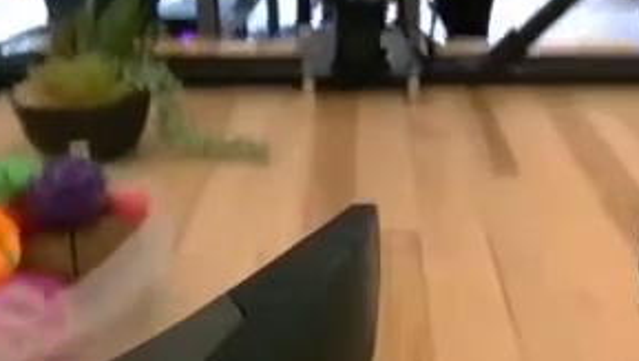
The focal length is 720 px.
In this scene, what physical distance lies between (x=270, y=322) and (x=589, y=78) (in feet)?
2.46

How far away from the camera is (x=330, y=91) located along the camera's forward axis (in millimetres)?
745

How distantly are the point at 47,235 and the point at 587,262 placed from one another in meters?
0.30

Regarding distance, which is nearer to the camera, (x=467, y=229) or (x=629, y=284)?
(x=629, y=284)

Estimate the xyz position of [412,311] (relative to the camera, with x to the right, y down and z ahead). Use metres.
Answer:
(0.053, 0.072, 0.407)

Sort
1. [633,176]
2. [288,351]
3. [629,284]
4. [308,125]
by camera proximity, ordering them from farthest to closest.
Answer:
[308,125], [633,176], [629,284], [288,351]

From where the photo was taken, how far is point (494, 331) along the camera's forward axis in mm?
386

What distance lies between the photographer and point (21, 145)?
64.1cm

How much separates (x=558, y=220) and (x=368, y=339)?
1.382 ft

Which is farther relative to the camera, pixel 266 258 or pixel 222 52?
pixel 222 52

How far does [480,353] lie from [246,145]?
0.30 metres

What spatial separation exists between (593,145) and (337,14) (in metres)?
0.29

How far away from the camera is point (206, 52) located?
815mm

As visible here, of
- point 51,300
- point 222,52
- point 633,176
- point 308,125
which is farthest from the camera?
point 222,52

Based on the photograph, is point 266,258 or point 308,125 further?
point 308,125

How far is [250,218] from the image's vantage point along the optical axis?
0.51m

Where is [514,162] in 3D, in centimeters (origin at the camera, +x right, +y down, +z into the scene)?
(16.0, -1.4, 57.2)

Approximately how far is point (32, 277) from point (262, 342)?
0.32 metres

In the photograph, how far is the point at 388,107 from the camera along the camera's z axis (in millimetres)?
700

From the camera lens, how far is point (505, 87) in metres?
0.74

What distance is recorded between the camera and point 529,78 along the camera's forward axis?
0.75 meters

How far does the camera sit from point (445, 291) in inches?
16.54

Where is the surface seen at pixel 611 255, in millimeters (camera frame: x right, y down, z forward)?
(187, 49, 442)
